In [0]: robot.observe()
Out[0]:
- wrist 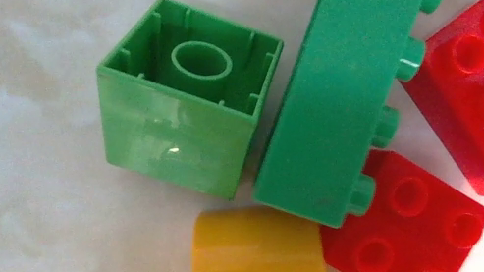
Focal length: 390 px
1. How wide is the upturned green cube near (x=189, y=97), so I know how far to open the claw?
approximately 1.2 inches
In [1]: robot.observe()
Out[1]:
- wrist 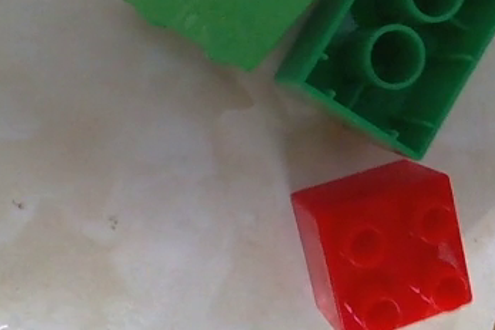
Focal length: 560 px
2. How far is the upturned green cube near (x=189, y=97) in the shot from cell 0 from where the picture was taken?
approximately 2.9 inches
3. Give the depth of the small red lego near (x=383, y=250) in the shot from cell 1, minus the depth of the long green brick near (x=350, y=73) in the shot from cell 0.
1.6 inches
